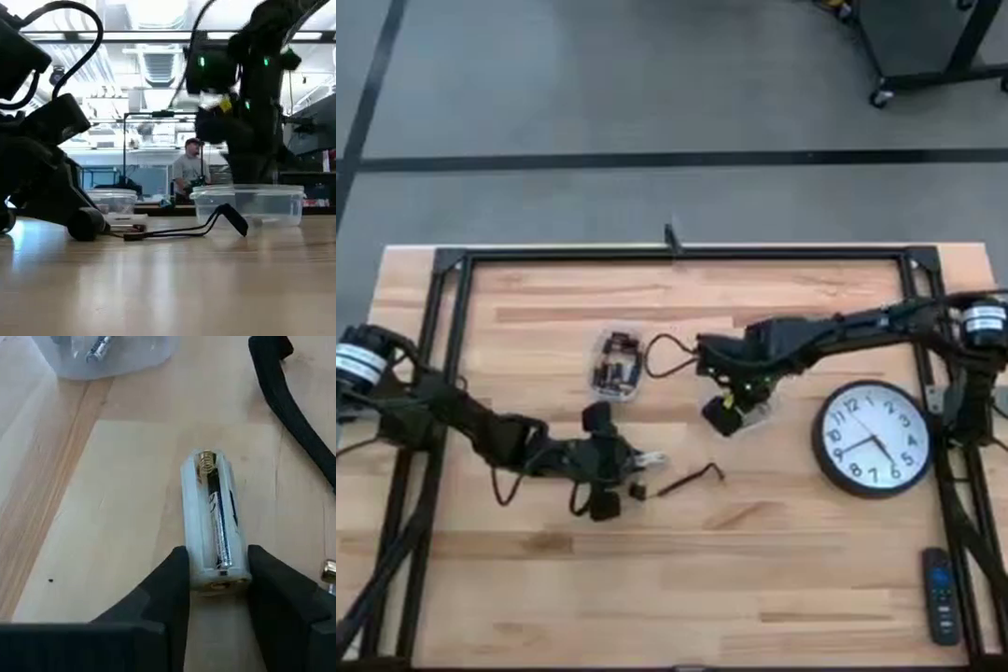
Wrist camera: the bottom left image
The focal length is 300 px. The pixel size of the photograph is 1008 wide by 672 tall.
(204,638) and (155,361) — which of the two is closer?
(204,638)

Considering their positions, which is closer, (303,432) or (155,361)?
(303,432)

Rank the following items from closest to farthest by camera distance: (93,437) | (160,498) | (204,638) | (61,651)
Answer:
1. (61,651)
2. (204,638)
3. (160,498)
4. (93,437)

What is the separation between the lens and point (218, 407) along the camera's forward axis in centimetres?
15.6

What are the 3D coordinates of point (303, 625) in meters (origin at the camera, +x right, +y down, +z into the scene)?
(0.027, 0.025, 0.058)

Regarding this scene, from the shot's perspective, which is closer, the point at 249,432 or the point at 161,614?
the point at 161,614

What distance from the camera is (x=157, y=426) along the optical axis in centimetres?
15.3

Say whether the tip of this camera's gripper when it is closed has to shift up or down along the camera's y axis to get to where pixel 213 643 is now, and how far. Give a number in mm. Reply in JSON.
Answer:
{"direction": "down", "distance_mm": 25}

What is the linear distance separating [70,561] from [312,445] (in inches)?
4.46

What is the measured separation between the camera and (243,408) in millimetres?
154

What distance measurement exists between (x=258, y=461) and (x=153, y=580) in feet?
0.269

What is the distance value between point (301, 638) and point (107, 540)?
80 mm

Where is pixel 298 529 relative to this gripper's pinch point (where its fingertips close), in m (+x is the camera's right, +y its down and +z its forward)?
(0.033, -0.010, 0.007)

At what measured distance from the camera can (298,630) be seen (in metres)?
0.061

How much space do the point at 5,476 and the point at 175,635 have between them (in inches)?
4.57

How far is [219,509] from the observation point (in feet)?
0.343

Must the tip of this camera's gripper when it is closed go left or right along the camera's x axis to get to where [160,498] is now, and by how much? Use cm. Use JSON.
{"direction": "left", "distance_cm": 2.1}

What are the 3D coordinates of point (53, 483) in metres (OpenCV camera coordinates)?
(-0.051, -0.009, 0.139)

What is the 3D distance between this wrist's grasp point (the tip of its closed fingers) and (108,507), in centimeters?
5.1

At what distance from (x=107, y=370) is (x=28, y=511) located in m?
0.097

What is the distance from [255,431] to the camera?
5.68 inches

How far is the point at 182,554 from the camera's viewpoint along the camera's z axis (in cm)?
9.6

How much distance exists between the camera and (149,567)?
0.113m

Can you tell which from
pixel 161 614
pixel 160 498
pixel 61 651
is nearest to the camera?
pixel 61 651

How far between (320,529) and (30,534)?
11.6cm

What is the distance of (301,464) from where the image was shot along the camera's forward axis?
131mm

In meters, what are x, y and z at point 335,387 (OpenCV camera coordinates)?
(0.090, -0.063, 0.156)
